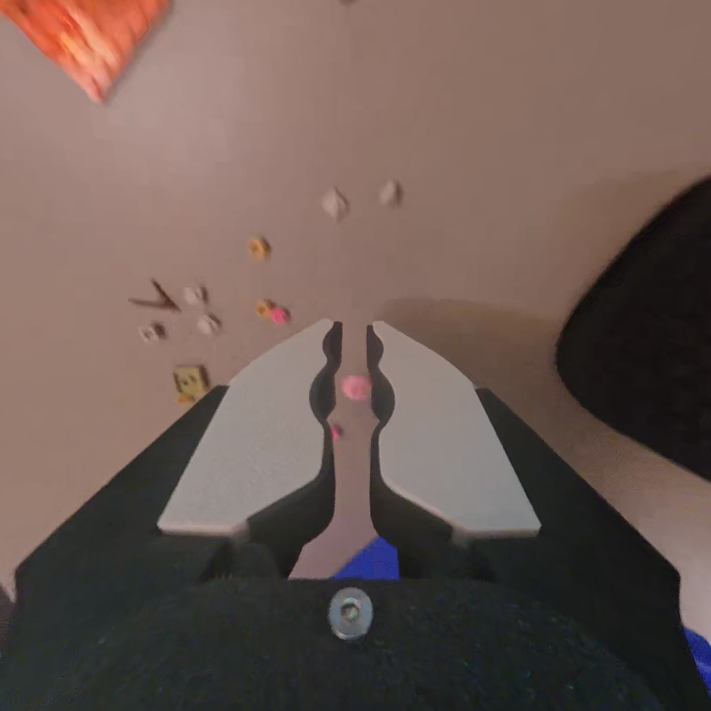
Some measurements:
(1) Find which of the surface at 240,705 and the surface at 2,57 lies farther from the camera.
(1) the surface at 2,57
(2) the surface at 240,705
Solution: (1) the surface at 2,57
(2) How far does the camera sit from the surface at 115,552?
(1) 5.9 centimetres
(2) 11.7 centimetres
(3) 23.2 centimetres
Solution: (1) 5.9 centimetres
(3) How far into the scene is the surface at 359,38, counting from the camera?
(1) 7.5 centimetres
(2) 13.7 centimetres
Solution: (2) 13.7 centimetres
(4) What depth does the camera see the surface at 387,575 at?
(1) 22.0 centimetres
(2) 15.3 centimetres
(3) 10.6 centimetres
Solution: (1) 22.0 centimetres
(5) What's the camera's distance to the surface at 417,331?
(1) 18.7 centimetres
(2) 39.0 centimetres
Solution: (1) 18.7 centimetres
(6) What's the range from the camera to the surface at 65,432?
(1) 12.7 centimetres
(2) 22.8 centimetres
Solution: (2) 22.8 centimetres
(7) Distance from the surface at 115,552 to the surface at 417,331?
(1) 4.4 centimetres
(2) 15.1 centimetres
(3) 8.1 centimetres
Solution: (2) 15.1 centimetres
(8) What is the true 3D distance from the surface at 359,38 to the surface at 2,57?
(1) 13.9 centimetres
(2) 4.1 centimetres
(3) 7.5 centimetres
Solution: (1) 13.9 centimetres
